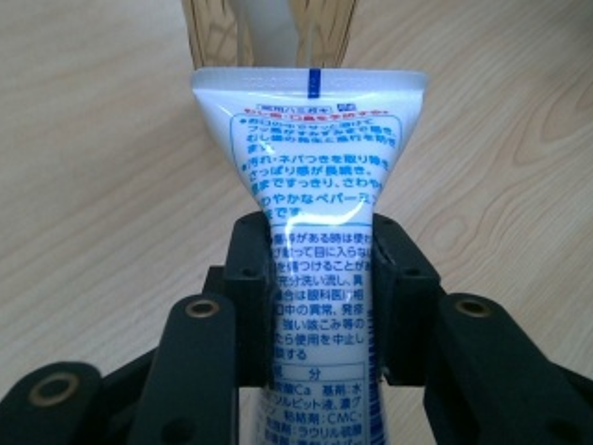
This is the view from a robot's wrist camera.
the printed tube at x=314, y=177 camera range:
9.3 centimetres
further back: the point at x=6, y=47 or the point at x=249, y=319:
the point at x=6, y=47
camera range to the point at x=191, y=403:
5.1 centimetres
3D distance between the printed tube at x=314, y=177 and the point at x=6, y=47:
25.1 centimetres
